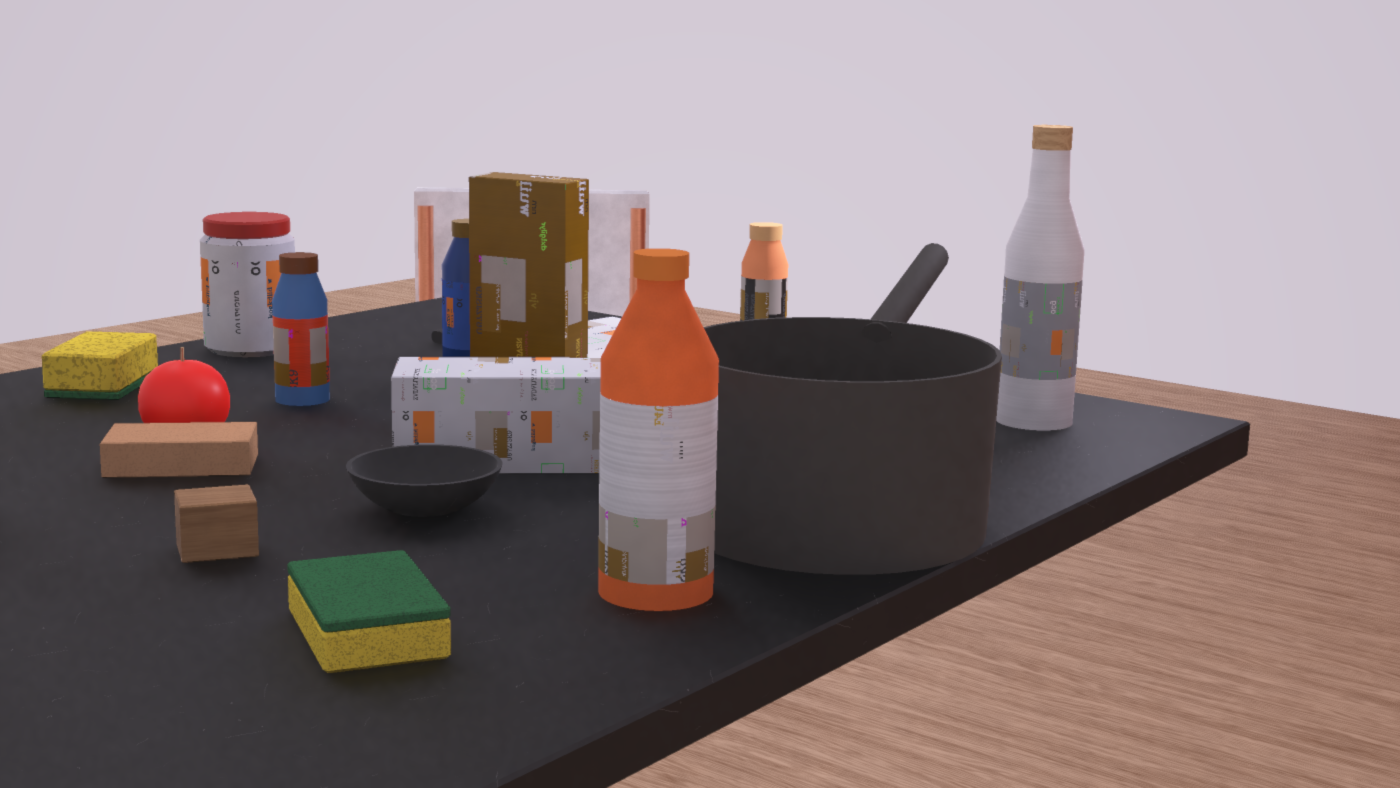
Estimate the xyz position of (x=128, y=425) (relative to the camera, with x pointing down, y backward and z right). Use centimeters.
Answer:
(2.2, -124.7, -39.6)

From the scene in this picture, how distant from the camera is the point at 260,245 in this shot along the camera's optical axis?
156.6 centimetres

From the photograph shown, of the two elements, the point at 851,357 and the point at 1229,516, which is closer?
the point at 851,357

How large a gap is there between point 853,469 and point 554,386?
10.89 inches

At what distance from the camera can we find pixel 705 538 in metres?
0.984

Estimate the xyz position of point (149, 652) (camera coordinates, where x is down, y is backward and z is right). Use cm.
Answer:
(13.0, -90.2, -27.6)

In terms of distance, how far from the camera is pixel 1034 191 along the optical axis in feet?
4.499

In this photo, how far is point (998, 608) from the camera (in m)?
3.631

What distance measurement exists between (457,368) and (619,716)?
1.509ft

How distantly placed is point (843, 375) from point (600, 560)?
11.27 inches

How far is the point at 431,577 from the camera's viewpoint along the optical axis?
1.023 metres

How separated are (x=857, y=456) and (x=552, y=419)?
0.281 meters

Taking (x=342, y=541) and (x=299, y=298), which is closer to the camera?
(x=342, y=541)

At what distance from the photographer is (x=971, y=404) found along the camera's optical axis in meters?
1.052

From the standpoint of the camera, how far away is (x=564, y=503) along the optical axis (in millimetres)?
1172

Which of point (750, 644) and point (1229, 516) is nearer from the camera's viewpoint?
point (750, 644)

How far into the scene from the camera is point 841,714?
308.9 centimetres
